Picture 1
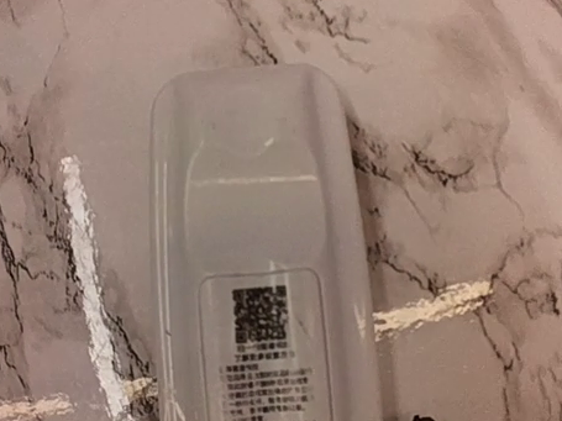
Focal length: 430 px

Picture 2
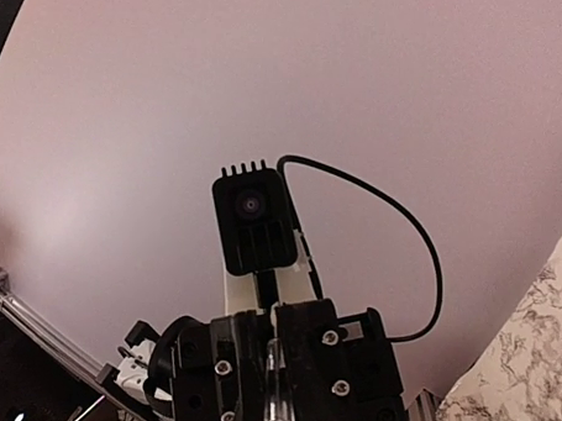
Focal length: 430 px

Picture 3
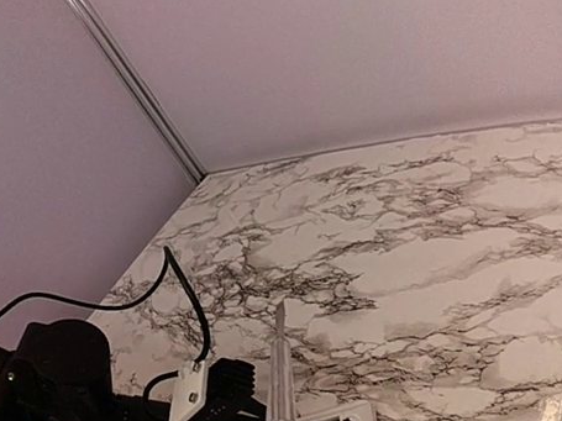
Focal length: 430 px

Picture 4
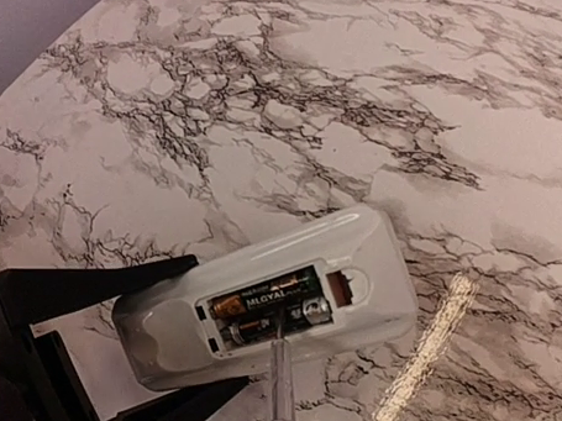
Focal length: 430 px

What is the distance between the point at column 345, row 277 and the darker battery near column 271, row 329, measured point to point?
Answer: 3.6 cm
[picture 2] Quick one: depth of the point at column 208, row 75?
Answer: 58.2 cm
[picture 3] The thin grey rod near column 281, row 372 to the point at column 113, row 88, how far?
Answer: 90.5 cm
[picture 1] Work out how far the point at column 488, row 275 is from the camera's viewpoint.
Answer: 10.6 cm
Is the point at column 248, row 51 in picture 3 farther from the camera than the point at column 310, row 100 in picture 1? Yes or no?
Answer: yes
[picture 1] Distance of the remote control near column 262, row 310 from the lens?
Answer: 8.3 cm
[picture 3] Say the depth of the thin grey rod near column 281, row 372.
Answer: 12.0 cm
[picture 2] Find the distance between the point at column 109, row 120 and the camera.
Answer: 61.7 cm
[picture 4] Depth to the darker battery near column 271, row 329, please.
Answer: 15.3 cm
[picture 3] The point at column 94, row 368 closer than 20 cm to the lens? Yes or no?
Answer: no
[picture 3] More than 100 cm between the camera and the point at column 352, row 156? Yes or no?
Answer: no
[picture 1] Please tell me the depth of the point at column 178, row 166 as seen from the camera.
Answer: 9.2 cm
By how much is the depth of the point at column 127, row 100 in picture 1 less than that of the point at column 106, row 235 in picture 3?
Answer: 72.5 cm
